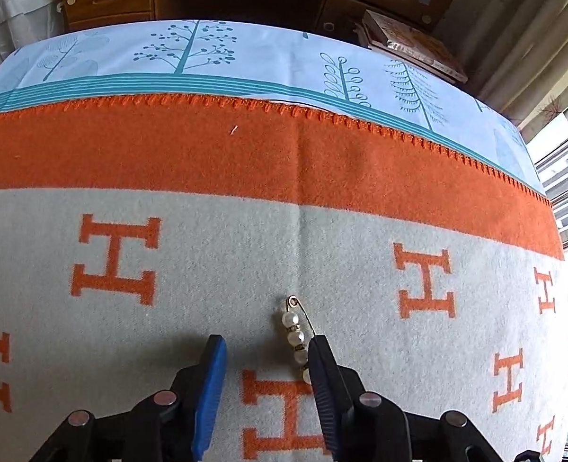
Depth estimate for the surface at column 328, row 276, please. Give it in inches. Roughly 5.7 in.
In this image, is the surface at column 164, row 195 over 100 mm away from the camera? Yes.
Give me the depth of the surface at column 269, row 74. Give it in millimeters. Depth: 200 mm.
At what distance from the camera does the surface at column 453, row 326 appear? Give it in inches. Roughly 6.0 in.
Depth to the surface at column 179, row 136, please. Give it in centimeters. 16.0 cm, roughly.
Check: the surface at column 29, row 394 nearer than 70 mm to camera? No.
